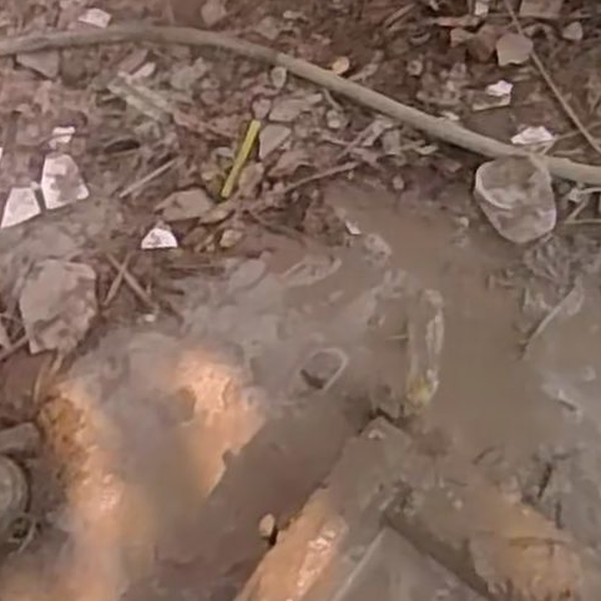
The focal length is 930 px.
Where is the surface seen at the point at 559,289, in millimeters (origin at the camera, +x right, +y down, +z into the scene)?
(266, -10, 945)

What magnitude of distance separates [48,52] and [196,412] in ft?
1.750

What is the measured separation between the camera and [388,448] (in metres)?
0.753

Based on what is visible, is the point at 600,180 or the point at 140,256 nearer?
the point at 600,180

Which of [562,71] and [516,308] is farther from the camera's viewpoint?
[562,71]

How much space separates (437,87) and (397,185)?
0.460 feet

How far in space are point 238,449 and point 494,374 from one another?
254 millimetres

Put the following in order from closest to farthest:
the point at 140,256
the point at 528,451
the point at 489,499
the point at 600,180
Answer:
1. the point at 489,499
2. the point at 528,451
3. the point at 600,180
4. the point at 140,256

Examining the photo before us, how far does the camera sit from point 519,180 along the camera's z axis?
0.973m

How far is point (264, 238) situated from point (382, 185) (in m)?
0.142

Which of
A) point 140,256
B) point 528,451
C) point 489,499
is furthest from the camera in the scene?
point 140,256

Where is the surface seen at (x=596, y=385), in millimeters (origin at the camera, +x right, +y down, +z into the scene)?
(284, 82, 891)

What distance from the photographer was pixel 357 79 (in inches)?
43.48

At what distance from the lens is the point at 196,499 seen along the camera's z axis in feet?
3.019

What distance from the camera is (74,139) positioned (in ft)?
3.742

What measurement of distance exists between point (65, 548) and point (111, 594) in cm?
8.4

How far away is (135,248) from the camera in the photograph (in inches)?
42.22

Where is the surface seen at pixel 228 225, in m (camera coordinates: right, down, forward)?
(-0.078, -0.086, 1.058)

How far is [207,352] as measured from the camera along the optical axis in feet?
3.280

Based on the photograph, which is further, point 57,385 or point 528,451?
point 57,385

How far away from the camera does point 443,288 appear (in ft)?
3.204

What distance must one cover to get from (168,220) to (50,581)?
14.84 inches

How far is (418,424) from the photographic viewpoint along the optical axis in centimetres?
90.6
